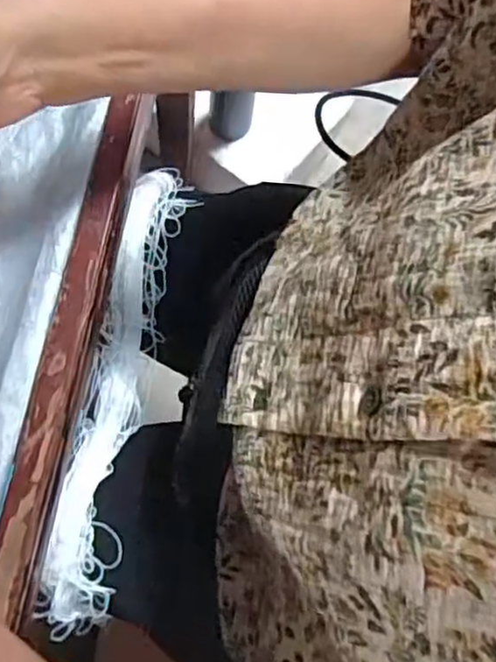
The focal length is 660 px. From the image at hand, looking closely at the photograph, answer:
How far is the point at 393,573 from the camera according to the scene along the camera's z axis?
245 millimetres

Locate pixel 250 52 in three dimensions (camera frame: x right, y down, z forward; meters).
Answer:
(0.001, -0.147, 0.333)

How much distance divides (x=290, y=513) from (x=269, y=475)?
0.100 feet

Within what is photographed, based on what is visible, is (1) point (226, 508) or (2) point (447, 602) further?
(1) point (226, 508)

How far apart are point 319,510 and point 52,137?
27.3cm

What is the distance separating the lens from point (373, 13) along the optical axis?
349 millimetres

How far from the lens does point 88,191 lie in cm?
39.4

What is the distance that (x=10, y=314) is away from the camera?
381mm

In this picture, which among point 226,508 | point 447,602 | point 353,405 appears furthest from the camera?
point 226,508

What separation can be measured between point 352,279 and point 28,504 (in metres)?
0.207

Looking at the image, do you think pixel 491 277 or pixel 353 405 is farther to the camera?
pixel 353 405

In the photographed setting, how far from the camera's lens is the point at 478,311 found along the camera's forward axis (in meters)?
0.247

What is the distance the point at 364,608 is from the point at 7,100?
253 millimetres

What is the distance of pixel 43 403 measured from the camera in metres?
0.369

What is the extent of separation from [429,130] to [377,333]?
5.24 inches

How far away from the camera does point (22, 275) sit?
0.384 m

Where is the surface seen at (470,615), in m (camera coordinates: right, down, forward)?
(0.063, 0.081, 0.222)

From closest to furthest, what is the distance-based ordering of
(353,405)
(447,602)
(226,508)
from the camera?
1. (447,602)
2. (353,405)
3. (226,508)

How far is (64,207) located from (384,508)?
0.250 meters

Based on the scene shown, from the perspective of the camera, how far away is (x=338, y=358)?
1.017ft

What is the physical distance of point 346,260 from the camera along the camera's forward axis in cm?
32.4

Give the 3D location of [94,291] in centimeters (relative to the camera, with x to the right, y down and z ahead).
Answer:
(-9.2, -2.5, 38.2)
